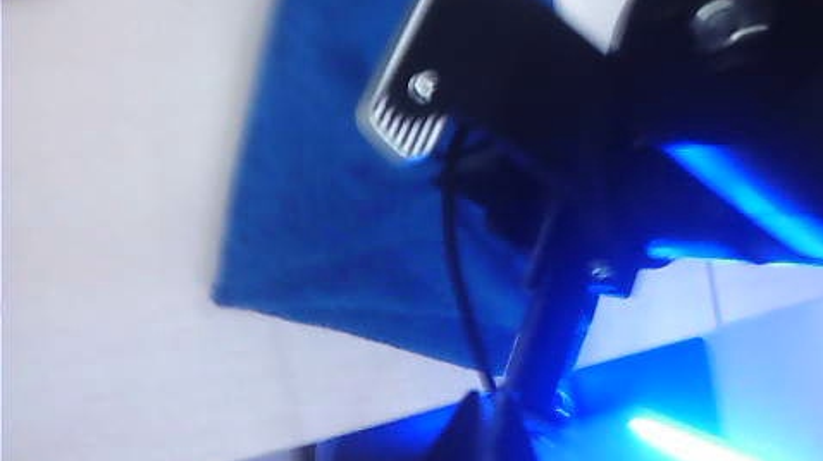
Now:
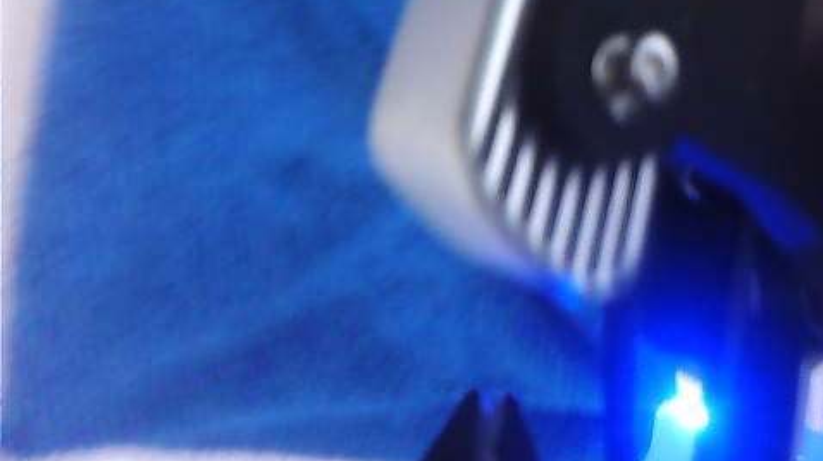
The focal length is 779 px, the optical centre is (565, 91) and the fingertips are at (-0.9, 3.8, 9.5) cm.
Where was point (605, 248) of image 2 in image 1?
[416, 146]
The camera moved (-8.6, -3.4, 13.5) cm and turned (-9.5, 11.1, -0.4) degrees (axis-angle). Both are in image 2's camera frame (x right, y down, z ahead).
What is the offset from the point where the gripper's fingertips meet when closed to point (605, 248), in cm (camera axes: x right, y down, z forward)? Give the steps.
Same point in image 1: (416, 146)
Lens distortion: small
With the camera's turn undone = (416, 146) rotated by (9.5, -11.1, 0.4) degrees = (251, 14)
Disparity in x = 251 - 605 = -354 px
Pixels from centre = 251 - 565 = -314 px
Depth = (focal length * move right - pixels from centre * move ahead) / disparity = (779 * (-8.6) - (-314) * 13.5) / (-354) = (-6699.4 - (-4239)) / (-354) = -2460.4 / (-354) = 7.0 cm
Right of the camera = (x - centre x) * depth / focal length = (605 - 565) * 7.0 / 779 = 0.4 cm
Down from the camera = (y - centre y) * depth / focal length = (248 - 91) * 7.0 / 779 = 1.4 cm
From the fingertips = (right, down, depth) - fingertips = (0.4, 1.4, 7.0) - (-0.9, 3.8, 9.5) = (1.3, -2.4, -2.5) cm
Between the fingers? no
